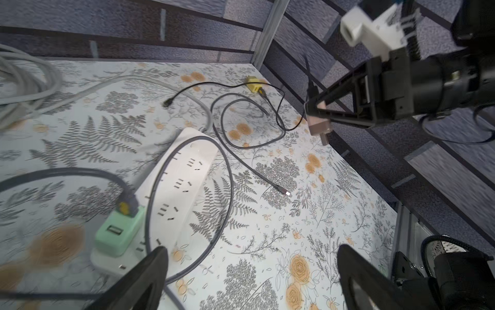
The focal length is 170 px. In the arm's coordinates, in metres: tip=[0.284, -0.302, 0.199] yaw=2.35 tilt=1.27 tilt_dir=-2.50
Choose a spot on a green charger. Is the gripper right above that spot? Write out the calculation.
Green charger: at (117, 233)
Spot straight below the gripper: (192, 299)
Offset right in the picture ≈ -0.089 m
Offset up in the picture ≈ 0.033 m
Picture right, in the arm's axes = (cos(yaw), sin(yaw)) = (cos(2.35), sin(2.35)) = (-0.703, 0.711)
Picture up, in the arm's axes = (-sin(yaw), cos(yaw)) = (-0.711, -0.703)
Move = offset right · picture right + offset up · picture up = -0.089 · (-0.703, 0.711) + 0.033 · (-0.711, -0.703) = (0.039, -0.086) m
Target = tip + move = (0.284, -0.302) + (0.039, -0.086) = (0.323, -0.388) m
Distance to move = √(0.039² + (-0.086)²) = 0.094 m
Lined up (within 0.02 m)? 0.094 ≥ 0.02, so no
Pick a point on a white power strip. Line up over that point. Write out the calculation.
White power strip: at (184, 172)
Spot straight below the gripper: (192, 299)
Offset right in the picture ≈ -0.050 m
Offset up in the picture ≈ 0.143 m
Picture right, in the arm's axes = (cos(yaw), sin(yaw)) = (cos(2.35), sin(2.35)) = (-0.703, 0.711)
Picture up, in the arm's axes = (-sin(yaw), cos(yaw)) = (-0.711, -0.703)
Move = offset right · picture right + offset up · picture up = -0.050 · (-0.703, 0.711) + 0.143 · (-0.711, -0.703) = (-0.067, -0.136) m
Target = tip + move = (0.284, -0.302) + (-0.067, -0.136) = (0.217, -0.438) m
Distance to move = √((-0.067)² + (-0.136)²) = 0.152 m
Lined up before the move (within 0.02 m)? 0.152 ≥ 0.02, so no
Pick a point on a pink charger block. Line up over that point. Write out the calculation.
Pink charger block: at (319, 124)
Spot straight below the gripper: (192, 299)
Offset right in the picture ≈ 0.102 m
Offset up in the picture ≈ 0.160 m
Picture right, in the arm's axes = (cos(yaw), sin(yaw)) = (cos(2.35), sin(2.35)) = (-0.703, 0.711)
Picture up, in the arm's axes = (-sin(yaw), cos(yaw)) = (-0.711, -0.703)
Move = offset right · picture right + offset up · picture up = 0.102 · (-0.703, 0.711) + 0.160 · (-0.711, -0.703) = (-0.185, -0.040) m
Target = tip + move = (0.284, -0.302) + (-0.185, -0.040) = (0.099, -0.342) m
Distance to move = √((-0.185)² + (-0.040)²) = 0.189 m
Lined up before the move (within 0.02 m)? 0.189 ≥ 0.02, so no
